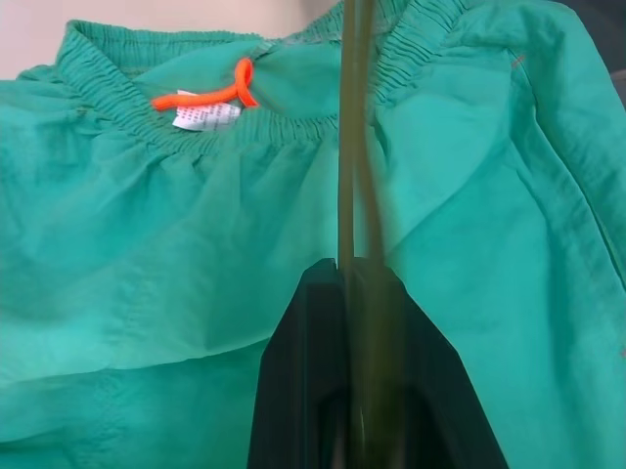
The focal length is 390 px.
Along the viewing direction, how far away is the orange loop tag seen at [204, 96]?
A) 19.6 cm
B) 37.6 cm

A) 19.6 cm

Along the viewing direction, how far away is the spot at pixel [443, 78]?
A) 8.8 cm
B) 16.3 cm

B) 16.3 cm

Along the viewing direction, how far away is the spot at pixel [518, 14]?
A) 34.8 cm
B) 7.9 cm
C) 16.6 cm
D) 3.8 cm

C) 16.6 cm

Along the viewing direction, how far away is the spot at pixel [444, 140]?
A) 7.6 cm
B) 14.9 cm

B) 14.9 cm

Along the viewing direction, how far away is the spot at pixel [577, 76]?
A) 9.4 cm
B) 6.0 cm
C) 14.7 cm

C) 14.7 cm

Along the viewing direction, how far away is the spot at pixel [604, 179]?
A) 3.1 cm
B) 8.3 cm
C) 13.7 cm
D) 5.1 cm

C) 13.7 cm

